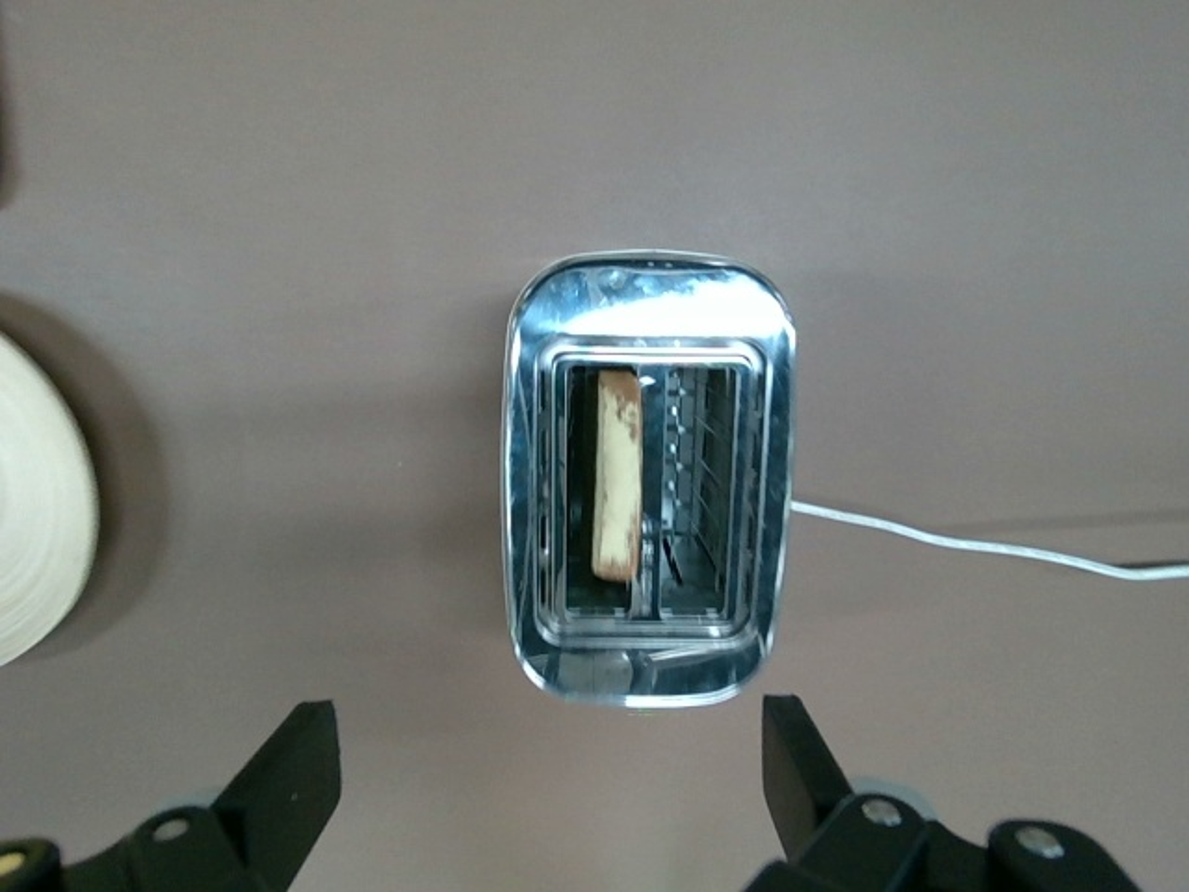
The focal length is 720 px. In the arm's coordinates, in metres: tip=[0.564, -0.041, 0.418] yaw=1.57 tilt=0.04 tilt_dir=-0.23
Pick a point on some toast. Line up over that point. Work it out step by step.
Toast: at (621, 476)
Where the gripper would land: (584, 445)
Gap right in the image ≈ 0.022 m
Gap up in the image ≈ 0.014 m (as if seen from straight overhead; perspective puts the point's pixel below the landing spot)
Image right, in the arm's axes = (cos(yaw), sin(yaw)) = (cos(1.57), sin(1.57)) = (0.001, 1.000)
Image up, in the arm's axes = (-sin(yaw), cos(yaw)) = (-1.000, 0.001)
Move = gap right × image right + gap up × image up = 0.022 × (0.001, 1.000) + 0.014 × (-1.000, 0.001) = (-0.014, 0.022) m
Target = tip + move = (0.564, -0.041) + (-0.014, 0.022) = (0.550, -0.019) m
Distance to move = √((-0.014)² + 0.022²) = 0.026 m
Lined up before the move (within 0.02 m)? 0.026 ≥ 0.02, so no
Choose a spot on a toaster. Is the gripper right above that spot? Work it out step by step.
Toaster: at (647, 502)
Where the gripper would land: (584, 445)
Gap right in the image ≈ 0.037 m
Gap up in the image ≈ -0.005 m
Image right, in the arm's axes = (cos(yaw), sin(yaw)) = (cos(1.57), sin(1.57)) = (0.001, 1.000)
Image up, in the arm's axes = (-sin(yaw), cos(yaw)) = (-1.000, 0.001)
Move = gap right × image right + gap up × image up = 0.037 × (0.001, 1.000) + (-0.005) × (-1.000, 0.001) = (0.005, 0.037) m
Target = tip + move = (0.564, -0.041) + (0.005, 0.037) = (0.569, -0.004) m
Distance to move = √(0.005² + 0.037²) = 0.037 m
Lined up (within 0.02 m)? 0.037 ≥ 0.02, so no
